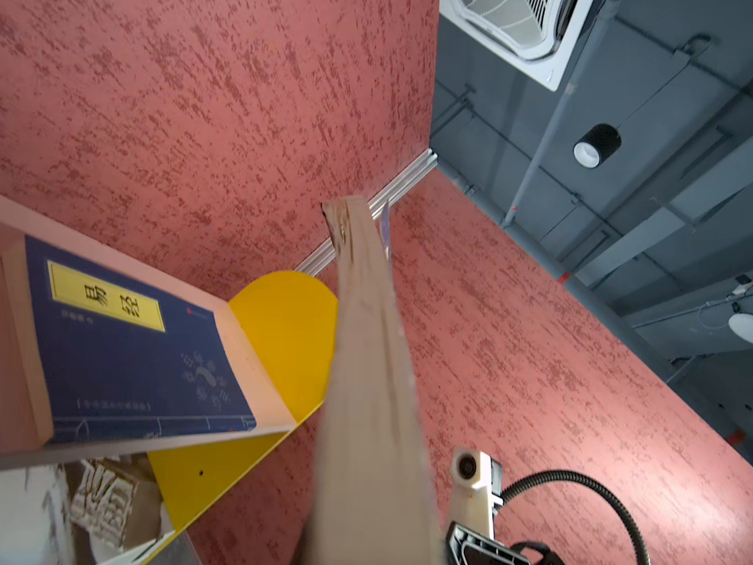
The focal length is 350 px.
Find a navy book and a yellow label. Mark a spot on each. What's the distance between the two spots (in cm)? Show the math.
Navy book: at (139, 377), depth ≈ 23.5 cm
Yellow label: at (82, 290), depth ≈ 23.5 cm
Difference in the image plane ≈ 6.8 cm
Depth difference = 23.5 − 23.5 = 0.0 cm
Total distance = √(difference in the image plane² + depth difference²) = √(6.8² + 0.0²) = 6.8 cm
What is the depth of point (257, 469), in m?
0.781
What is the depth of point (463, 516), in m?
0.322
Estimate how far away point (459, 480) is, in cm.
33.7
